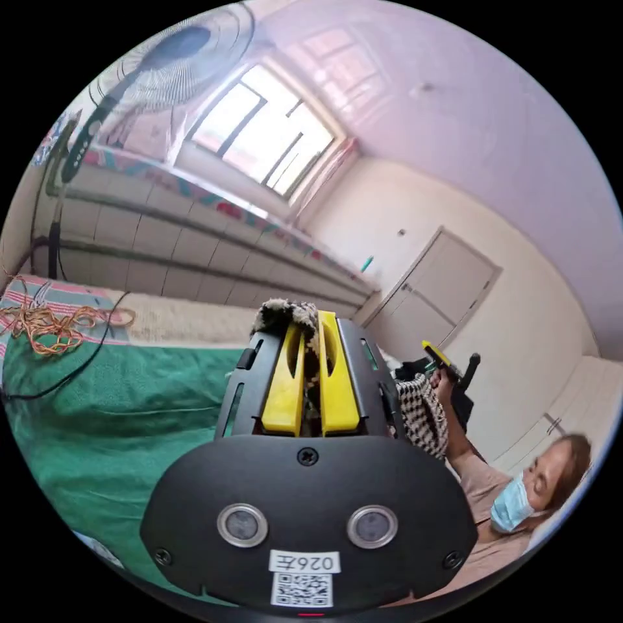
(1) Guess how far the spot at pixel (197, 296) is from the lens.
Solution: It's 1.00m away.
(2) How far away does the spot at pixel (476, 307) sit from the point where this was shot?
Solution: I'd estimate 1.79m.
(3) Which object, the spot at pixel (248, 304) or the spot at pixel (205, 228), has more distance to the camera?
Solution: The more distant is the spot at pixel (248, 304).
